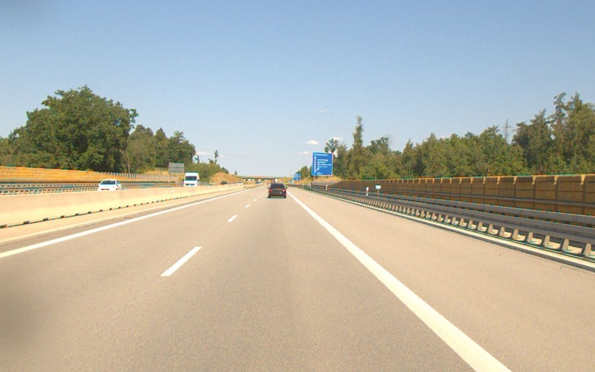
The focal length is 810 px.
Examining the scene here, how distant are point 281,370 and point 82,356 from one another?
5.87 ft

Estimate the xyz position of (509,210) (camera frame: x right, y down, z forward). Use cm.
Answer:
(607, 68, 2325)

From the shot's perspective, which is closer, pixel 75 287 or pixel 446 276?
pixel 75 287

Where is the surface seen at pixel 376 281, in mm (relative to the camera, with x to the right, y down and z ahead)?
(1245, 1430, 12767)

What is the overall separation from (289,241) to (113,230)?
6580mm

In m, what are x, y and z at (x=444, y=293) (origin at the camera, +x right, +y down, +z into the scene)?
(2.07, 1.44, 11.45)

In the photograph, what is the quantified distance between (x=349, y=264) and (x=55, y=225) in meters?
11.8

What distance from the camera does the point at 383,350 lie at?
7.59 m

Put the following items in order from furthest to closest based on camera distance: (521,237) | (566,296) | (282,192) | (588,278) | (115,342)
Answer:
(282,192) → (521,237) → (588,278) → (566,296) → (115,342)

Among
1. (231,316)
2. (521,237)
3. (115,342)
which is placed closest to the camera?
(115,342)

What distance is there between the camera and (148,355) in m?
7.19

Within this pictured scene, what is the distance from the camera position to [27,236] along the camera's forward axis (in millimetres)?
20285

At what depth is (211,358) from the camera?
23.1 feet

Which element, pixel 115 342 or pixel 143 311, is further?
pixel 143 311

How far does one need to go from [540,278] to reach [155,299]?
6494mm

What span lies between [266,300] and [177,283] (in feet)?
6.83

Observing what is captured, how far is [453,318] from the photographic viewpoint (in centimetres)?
932

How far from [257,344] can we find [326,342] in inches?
26.0

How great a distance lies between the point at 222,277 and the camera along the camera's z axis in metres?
13.2

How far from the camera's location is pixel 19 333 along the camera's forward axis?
8.05m

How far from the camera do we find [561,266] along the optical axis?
15440 mm

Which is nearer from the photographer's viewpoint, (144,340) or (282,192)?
(144,340)

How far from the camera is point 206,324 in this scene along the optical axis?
871 centimetres
